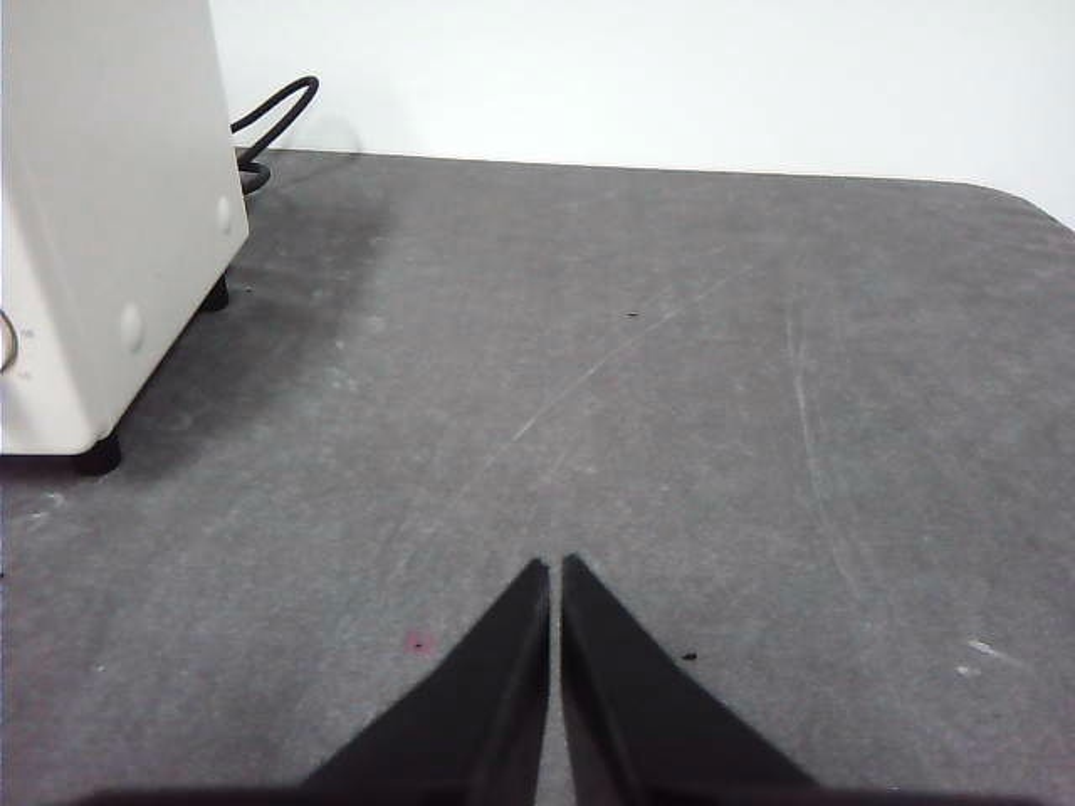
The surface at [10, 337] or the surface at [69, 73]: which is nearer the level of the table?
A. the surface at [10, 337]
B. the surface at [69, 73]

A

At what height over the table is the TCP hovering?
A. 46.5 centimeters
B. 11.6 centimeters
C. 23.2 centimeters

B

